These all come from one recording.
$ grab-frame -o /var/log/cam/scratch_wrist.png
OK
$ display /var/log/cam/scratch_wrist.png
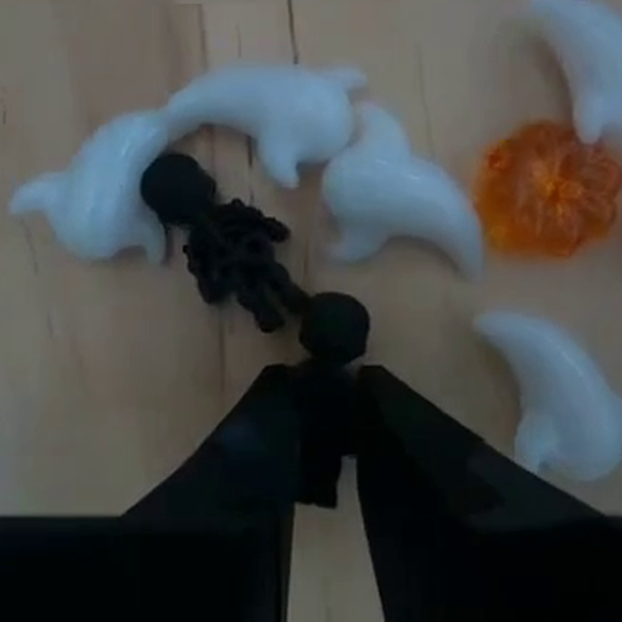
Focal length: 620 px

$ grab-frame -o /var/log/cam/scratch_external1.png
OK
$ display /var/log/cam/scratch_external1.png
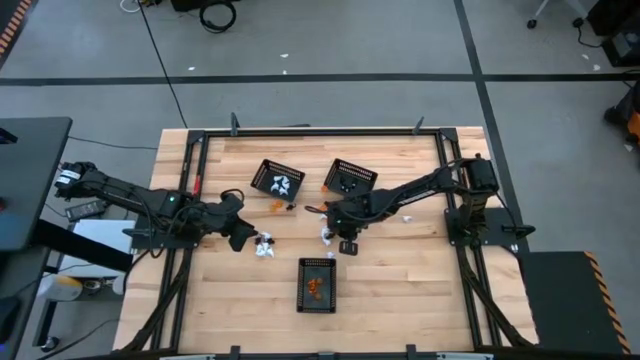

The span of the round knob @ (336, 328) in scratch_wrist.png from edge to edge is 1 cm.
